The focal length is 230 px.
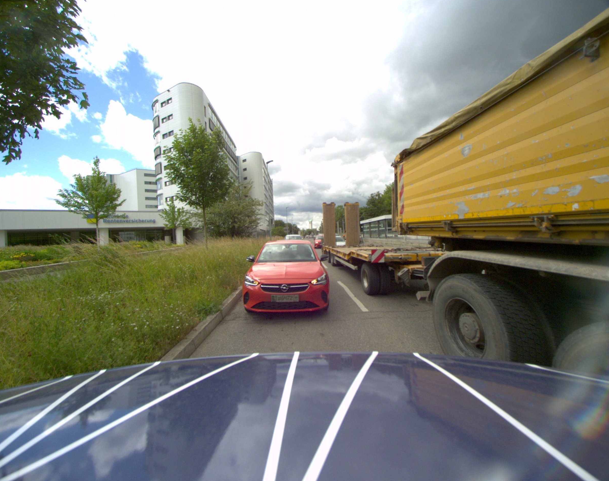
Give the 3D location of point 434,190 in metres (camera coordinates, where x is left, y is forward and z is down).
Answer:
(-1.44, 2.62, -0.55)

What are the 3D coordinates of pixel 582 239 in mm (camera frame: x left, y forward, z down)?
(-1501, 1300, -6)

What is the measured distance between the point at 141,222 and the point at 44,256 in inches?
978

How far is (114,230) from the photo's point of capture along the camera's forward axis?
1500 inches

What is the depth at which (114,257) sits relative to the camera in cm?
592

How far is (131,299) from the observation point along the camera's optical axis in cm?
456

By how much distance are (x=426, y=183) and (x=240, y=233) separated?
19.4 meters

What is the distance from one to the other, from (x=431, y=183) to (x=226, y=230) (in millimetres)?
18027

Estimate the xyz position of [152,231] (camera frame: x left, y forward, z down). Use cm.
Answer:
(2770, 4149, -168)

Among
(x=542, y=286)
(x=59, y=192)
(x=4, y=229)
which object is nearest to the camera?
(x=542, y=286)

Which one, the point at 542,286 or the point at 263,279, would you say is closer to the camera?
the point at 542,286

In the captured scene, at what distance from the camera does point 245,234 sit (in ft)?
72.0

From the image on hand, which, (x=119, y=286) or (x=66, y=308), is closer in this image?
(x=66, y=308)

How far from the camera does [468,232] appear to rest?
2.13 metres

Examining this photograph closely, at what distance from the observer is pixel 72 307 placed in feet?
13.7

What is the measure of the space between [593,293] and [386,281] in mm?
4016

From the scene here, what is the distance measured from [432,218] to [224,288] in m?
4.94

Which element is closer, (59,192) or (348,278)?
(348,278)

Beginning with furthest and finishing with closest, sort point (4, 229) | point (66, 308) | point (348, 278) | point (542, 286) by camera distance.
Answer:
point (4, 229) → point (348, 278) → point (66, 308) → point (542, 286)

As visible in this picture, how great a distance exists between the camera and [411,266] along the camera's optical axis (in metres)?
5.22

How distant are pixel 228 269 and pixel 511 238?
7.00 meters

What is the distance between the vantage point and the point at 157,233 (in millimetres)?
41543

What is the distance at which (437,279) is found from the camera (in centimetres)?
269
